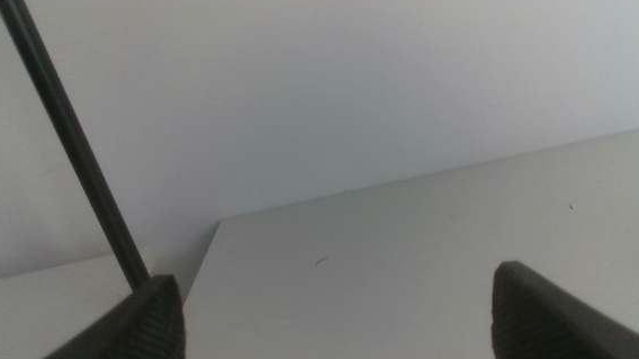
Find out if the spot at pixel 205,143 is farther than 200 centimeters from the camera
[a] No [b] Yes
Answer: [a]
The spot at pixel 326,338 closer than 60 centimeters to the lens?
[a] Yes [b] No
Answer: [a]
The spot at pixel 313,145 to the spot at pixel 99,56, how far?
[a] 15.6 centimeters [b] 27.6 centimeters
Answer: [b]
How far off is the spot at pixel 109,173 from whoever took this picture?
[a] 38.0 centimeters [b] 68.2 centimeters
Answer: [b]
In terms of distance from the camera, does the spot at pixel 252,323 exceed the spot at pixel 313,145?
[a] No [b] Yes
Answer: [a]
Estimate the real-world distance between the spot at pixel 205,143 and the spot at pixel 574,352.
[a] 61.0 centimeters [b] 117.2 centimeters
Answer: [a]
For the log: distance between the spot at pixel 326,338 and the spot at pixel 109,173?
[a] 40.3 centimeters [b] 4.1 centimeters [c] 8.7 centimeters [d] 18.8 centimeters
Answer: [a]
